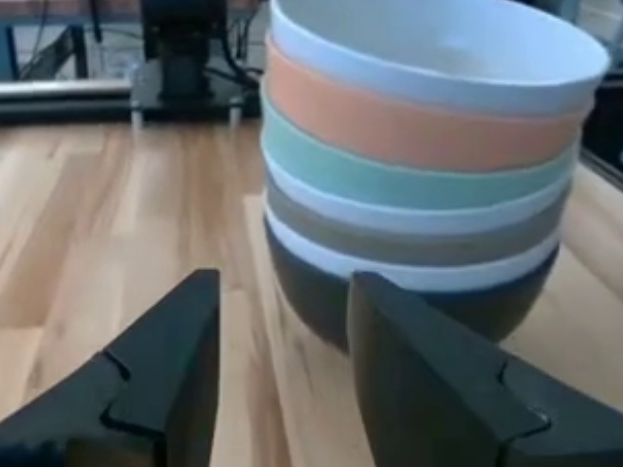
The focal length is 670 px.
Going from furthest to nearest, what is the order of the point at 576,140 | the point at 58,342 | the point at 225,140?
the point at 225,140, the point at 58,342, the point at 576,140

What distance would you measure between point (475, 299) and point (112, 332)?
207 mm

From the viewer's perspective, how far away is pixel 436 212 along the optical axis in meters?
0.289

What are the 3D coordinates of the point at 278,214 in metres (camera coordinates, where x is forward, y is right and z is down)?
(0.334, -0.017, -0.010)

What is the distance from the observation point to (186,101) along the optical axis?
0.722m

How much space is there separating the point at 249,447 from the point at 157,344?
0.256 m

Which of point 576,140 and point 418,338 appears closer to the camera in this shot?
point 418,338

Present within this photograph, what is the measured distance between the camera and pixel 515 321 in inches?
13.45

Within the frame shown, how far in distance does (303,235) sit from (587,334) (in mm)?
191

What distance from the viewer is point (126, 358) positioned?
0.073m

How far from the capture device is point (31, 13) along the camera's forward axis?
62.81 inches

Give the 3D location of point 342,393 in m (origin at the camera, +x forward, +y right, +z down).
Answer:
(0.354, 0.015, 0.082)

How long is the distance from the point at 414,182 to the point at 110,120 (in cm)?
53.1

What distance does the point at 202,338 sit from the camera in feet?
0.265

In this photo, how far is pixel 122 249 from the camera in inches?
18.62

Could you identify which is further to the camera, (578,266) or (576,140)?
(578,266)

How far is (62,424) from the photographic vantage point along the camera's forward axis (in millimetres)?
59

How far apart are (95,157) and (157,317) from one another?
58.4 centimetres

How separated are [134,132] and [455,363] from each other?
0.661 metres

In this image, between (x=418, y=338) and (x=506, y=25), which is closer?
(x=418, y=338)

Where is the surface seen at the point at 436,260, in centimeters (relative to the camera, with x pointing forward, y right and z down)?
(30.5, 5.4, 1.1)

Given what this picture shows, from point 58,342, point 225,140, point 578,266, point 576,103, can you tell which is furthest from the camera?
point 225,140

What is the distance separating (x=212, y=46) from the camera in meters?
0.747
